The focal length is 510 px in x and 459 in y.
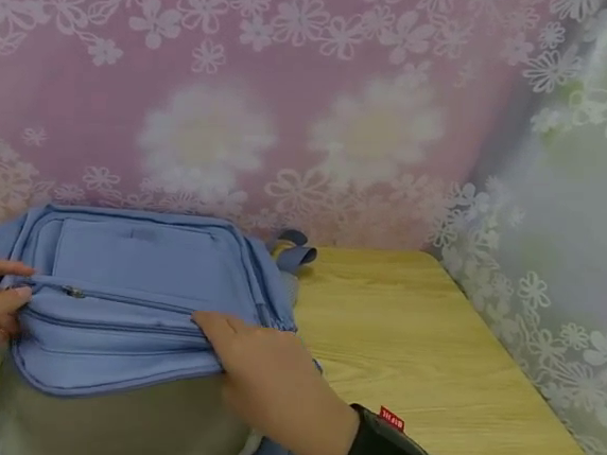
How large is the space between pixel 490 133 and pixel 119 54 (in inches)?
20.23

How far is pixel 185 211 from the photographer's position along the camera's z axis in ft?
2.373

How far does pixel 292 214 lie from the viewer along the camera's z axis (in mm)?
775

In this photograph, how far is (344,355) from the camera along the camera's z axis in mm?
672

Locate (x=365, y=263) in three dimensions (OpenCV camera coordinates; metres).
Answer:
(0.094, 0.062, 0.853)

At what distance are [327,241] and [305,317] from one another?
0.177m

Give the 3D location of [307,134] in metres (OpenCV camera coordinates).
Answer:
(0.005, -0.136, 0.677)

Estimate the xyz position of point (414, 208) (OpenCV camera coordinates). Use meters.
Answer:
(0.164, -0.035, 0.831)

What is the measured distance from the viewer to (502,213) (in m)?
0.757

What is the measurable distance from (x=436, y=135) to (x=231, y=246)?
12.81 inches

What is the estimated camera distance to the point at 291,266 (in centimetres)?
72.3

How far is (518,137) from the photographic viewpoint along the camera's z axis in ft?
2.402

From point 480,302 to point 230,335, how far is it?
0.526 meters

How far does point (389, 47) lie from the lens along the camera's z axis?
2.000ft

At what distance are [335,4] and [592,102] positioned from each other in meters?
0.308

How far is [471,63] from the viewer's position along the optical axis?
2.171 feet

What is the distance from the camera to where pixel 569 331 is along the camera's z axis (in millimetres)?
671
